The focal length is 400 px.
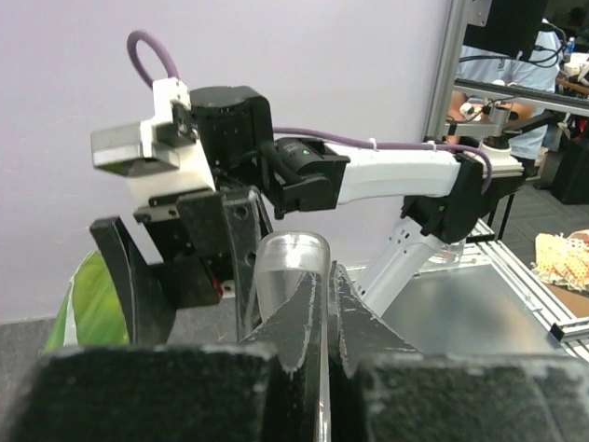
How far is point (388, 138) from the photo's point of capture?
796 millimetres

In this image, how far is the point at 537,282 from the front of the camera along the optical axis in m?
0.903

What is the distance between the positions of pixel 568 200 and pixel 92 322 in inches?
131.67

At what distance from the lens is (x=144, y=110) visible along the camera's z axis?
0.689 m

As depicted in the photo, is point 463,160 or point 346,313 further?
point 463,160

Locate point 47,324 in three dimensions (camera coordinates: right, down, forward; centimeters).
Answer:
(-46.8, 19.6, 80.5)

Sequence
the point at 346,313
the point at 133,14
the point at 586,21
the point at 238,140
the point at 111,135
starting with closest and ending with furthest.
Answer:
1. the point at 346,313
2. the point at 111,135
3. the point at 238,140
4. the point at 133,14
5. the point at 586,21

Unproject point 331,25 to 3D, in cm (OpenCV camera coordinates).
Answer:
(6.2, -32.7, 66.8)

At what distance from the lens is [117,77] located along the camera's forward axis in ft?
2.154

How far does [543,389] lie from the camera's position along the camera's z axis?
31 millimetres

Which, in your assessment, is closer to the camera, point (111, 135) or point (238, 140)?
point (111, 135)

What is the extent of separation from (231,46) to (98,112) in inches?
9.49

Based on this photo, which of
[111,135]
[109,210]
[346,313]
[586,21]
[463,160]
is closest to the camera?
[346,313]

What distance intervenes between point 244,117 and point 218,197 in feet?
0.294

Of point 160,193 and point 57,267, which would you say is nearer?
point 160,193

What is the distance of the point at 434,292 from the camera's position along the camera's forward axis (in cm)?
87.9

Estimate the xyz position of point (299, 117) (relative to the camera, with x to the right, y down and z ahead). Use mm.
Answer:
(11, -191, 743)

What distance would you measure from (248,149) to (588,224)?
3100mm

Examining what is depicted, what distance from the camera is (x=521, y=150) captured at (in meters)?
1.493

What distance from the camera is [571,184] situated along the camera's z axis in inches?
110.27

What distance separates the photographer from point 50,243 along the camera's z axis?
789mm

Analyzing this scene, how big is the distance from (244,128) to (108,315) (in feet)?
0.897

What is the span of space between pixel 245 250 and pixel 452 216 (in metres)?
0.335
